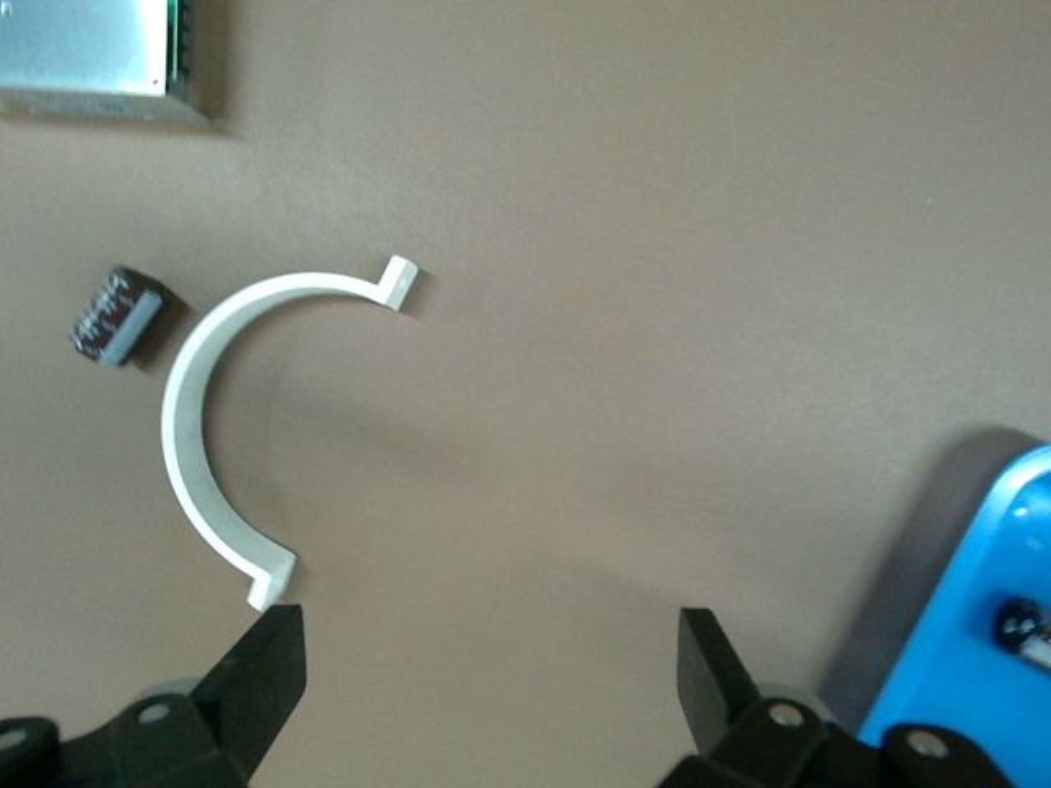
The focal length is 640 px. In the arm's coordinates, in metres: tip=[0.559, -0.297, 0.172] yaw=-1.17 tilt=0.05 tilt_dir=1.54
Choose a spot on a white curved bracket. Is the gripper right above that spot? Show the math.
White curved bracket: pixel (184, 427)
Where the gripper would land: (528, 494)
Offset right in the image ~ -0.182 m
Offset up in the image ~ 0.039 m
Image right, in the arm's axes = (cos(yaw), sin(yaw)) = (cos(-1.17), sin(-1.17)) = (0.390, -0.921)
Image up, in the arm's axes = (-sin(yaw), cos(yaw)) = (0.921, 0.390)
Move = offset right * image right + offset up * image up = -0.182 * (0.390, -0.921) + 0.039 * (0.921, 0.390) = (-0.035, 0.183) m
New position = tip + move = (0.559, -0.297) + (-0.035, 0.183) = (0.524, -0.114) m
Length of the move = sqrt((-0.035)**2 + 0.183**2) = 0.186 m
Lined up (within 0.02 m)? 0.186 >= 0.02, so no
